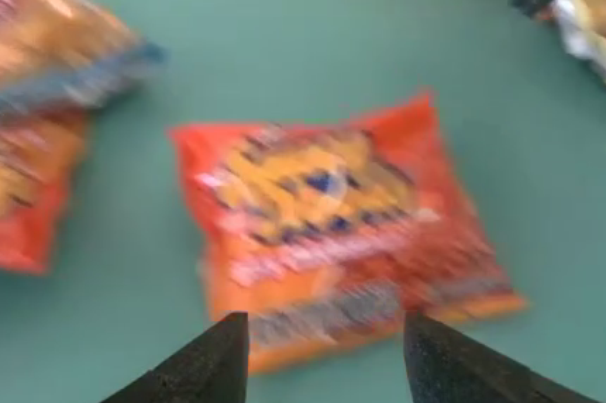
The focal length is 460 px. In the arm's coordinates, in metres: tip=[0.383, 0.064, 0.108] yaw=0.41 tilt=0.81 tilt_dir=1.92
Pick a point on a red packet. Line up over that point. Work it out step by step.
Red packet: at (344, 228)
Going straight down, the gripper lands at: (294, 401)
Offset right in the picture ≈ 0.019 m
Offset up in the picture ≈ 0.067 m
Picture right, in the arm's axes = (cos(yaw), sin(yaw)) = (cos(0.41), sin(0.41)) = (0.917, 0.399)
Picture up, in the arm's axes = (-sin(yaw), cos(yaw)) = (-0.399, 0.917)
Move = offset right × picture right + offset up × picture up = 0.019 × (0.917, 0.399) + 0.067 × (-0.399, 0.917) = (-0.009, 0.069) m
Target = tip + move = (0.383, 0.064) + (-0.009, 0.069) = (0.374, 0.133) m
Distance to move = √((-0.009)² + 0.069²) = 0.070 m
Lined up before the move (within 0.02 m)? 0.070 ≥ 0.02, so no
